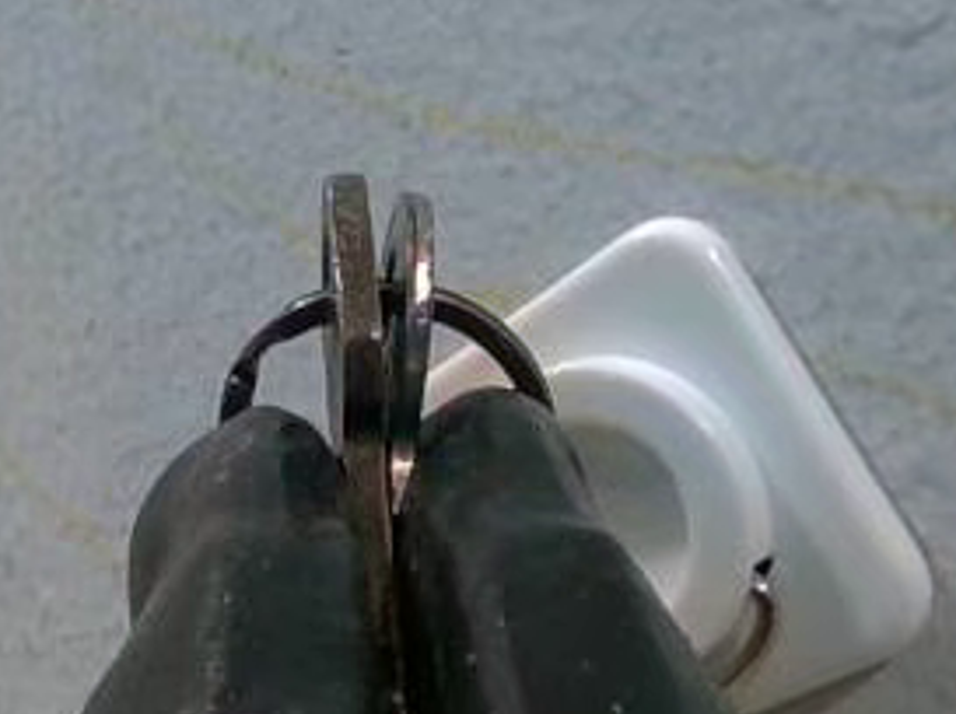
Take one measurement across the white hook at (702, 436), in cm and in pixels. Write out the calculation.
Physical size ≈ 4.0 cm
Opposite edges: (589, 257), (856, 677)
Size in the image = √((856 − 589)² + (677 − 257)²) = 498 px
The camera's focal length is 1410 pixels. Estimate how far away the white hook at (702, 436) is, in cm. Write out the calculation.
Depth = focal length × physical size ÷ size in the image = 1410 × 4.0 ÷ 498 = 11.3 cm
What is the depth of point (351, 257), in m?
0.118
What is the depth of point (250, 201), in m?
0.146
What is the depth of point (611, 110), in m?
0.120
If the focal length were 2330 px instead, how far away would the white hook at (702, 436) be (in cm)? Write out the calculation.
Depth = focal length × physical size ÷ size in the image = 2330 × 4.0 ÷ 498 = 18.7 cm
